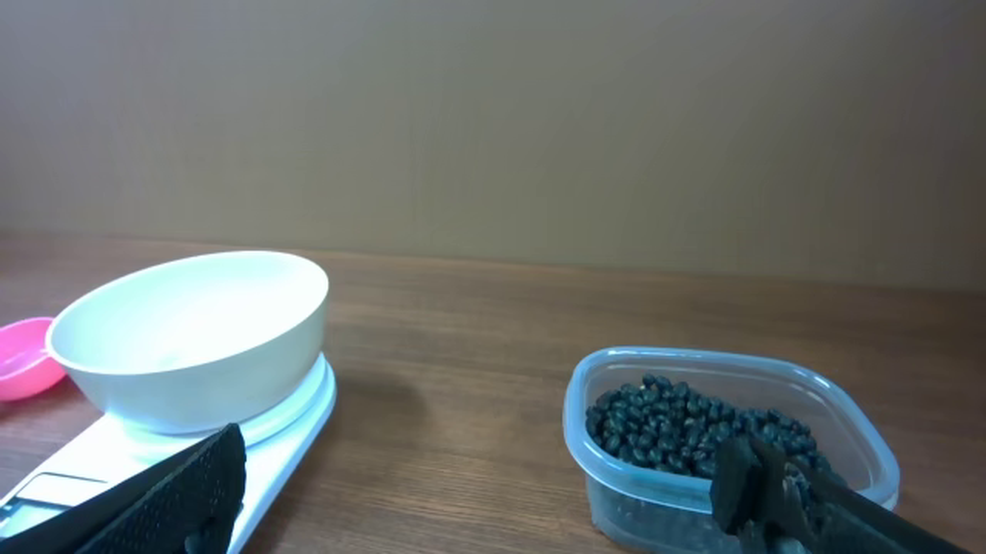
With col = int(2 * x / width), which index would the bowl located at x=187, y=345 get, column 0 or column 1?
column 0
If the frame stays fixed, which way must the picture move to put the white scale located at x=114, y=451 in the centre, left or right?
right
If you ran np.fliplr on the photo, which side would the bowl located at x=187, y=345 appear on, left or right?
right
